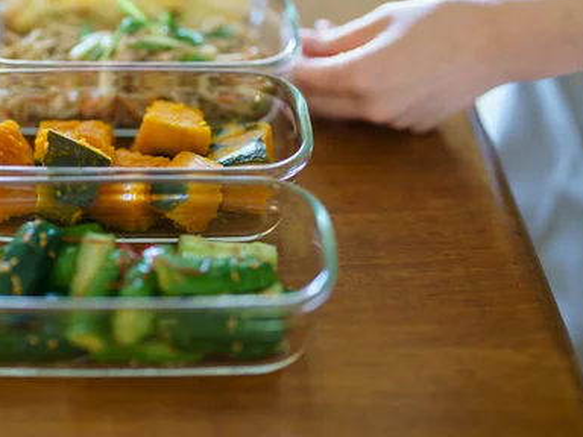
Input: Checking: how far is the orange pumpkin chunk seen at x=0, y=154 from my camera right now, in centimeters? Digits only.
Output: 64
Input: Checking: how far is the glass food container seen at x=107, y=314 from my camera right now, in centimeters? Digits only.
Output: 55
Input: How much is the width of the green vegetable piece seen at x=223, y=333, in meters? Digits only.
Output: 0.02
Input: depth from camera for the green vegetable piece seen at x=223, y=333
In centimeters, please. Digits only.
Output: 56
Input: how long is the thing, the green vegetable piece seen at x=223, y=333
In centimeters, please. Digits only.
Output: 5
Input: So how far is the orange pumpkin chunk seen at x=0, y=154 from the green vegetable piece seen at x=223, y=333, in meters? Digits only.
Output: 0.15
